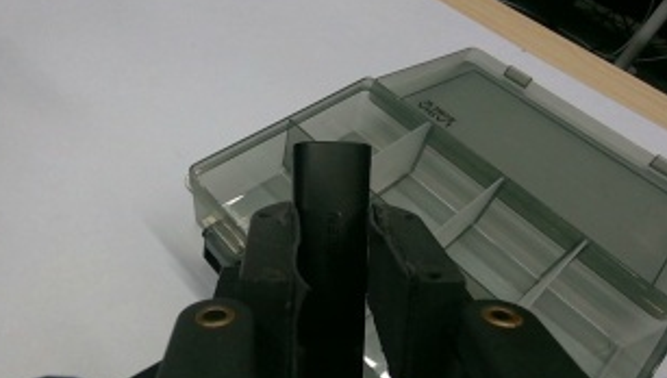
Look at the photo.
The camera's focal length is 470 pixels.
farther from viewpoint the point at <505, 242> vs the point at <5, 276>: point at <505, 242>
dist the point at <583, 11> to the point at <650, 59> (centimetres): 30.2
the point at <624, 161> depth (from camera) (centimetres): 33.3
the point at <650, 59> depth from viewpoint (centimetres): 161.4
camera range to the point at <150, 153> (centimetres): 27.2
